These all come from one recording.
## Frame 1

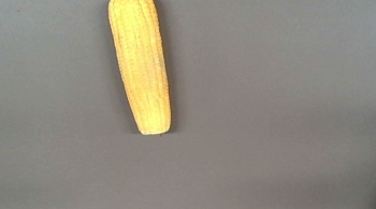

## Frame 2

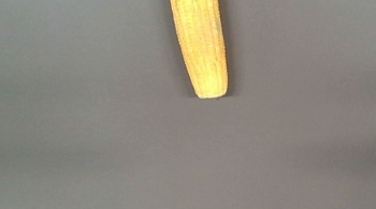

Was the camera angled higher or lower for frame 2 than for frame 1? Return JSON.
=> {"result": "lower"}
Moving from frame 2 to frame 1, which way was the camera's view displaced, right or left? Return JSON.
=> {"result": "right"}
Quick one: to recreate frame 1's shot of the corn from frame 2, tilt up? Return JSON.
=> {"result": "yes"}
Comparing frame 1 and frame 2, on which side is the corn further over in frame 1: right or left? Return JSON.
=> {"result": "left"}
